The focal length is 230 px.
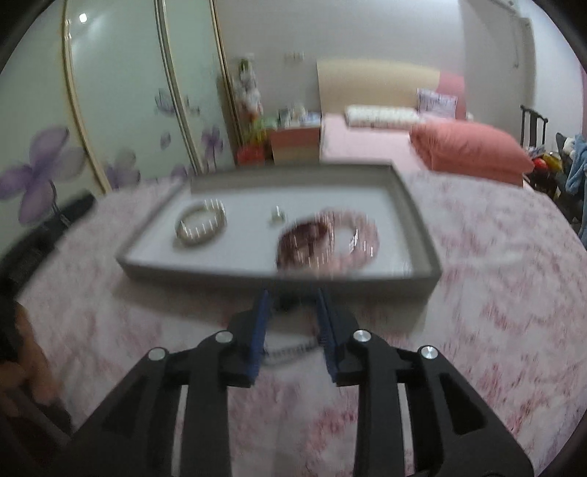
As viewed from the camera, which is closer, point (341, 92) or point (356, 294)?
point (356, 294)

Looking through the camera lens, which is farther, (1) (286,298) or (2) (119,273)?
(2) (119,273)

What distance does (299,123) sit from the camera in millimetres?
1745

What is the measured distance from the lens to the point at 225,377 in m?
0.061

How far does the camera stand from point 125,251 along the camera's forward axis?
21.8 centimetres

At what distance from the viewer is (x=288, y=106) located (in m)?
1.909

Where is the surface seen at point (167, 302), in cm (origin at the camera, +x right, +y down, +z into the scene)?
(-12.4, 6.2, 19.2)

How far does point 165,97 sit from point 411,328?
5.366ft

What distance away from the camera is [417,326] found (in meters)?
0.145

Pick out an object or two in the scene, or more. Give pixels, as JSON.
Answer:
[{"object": "beaded strand", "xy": [284, 353]}]

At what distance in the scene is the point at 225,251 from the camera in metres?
0.238

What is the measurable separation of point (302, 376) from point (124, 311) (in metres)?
0.196

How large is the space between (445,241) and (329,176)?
181mm

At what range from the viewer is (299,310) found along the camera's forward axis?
17.4 cm

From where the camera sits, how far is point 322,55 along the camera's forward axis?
152.5cm

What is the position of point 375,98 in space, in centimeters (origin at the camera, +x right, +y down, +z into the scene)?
(74.5, -126.7, 165.1)

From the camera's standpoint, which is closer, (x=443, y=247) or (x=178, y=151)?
(x=443, y=247)

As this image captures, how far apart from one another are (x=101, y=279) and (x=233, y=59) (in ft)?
7.248
